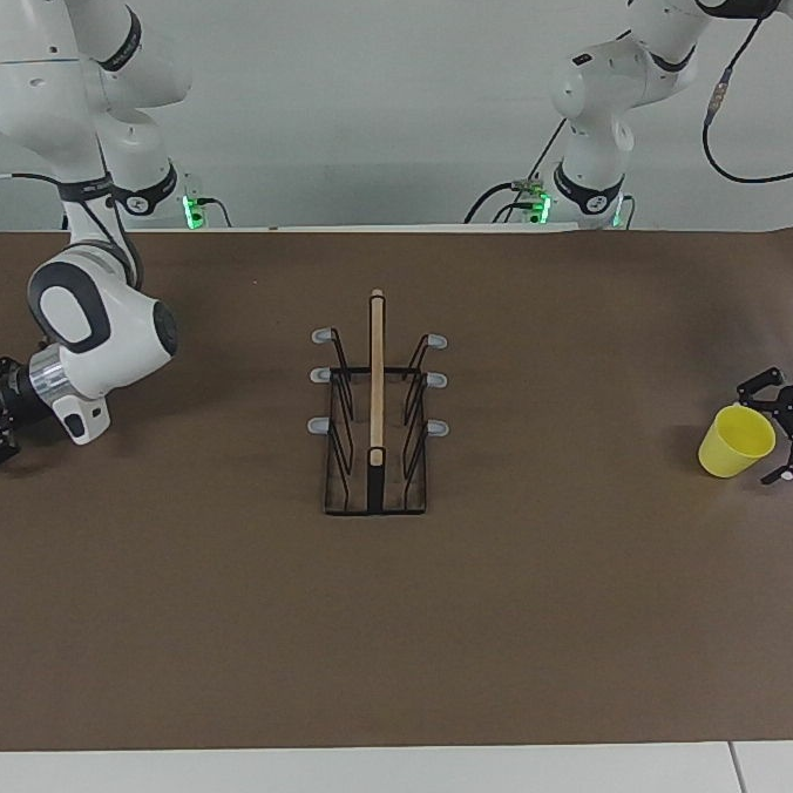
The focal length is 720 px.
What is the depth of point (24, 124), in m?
0.765
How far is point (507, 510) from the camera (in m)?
0.949
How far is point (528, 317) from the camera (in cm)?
114.3
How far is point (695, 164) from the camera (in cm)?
194.7
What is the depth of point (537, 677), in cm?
82.9
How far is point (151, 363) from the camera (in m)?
0.878
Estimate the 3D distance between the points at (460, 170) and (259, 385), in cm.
111.9
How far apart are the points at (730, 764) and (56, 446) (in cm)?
90.7
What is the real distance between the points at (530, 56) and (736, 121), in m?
0.595
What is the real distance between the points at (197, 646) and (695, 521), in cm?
64.7
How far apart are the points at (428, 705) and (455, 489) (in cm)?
27.2
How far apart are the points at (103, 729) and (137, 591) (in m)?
0.152
